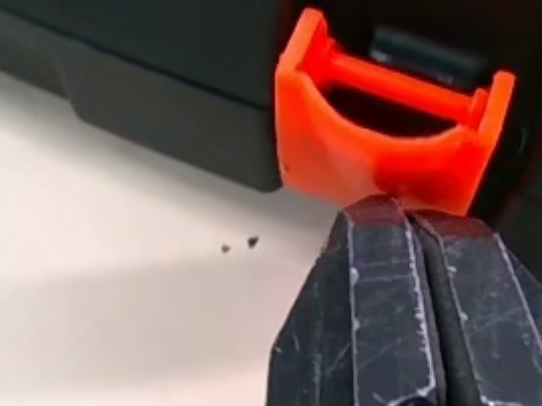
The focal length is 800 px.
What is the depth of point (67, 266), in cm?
12.5
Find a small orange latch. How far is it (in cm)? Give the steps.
Position in the image: (340, 159)
Edges: (276, 89), (488, 159)
Apparent size = sqrt((488 - 276)**2 + (159 - 89)**2) = 223 px
Real size ~ 2.6 cm
Distance from the camera = focal length * real size / apparent size = 800 * 2.6 / 223 = 9.3 cm
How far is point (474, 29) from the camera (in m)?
0.10
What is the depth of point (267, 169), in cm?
12.7
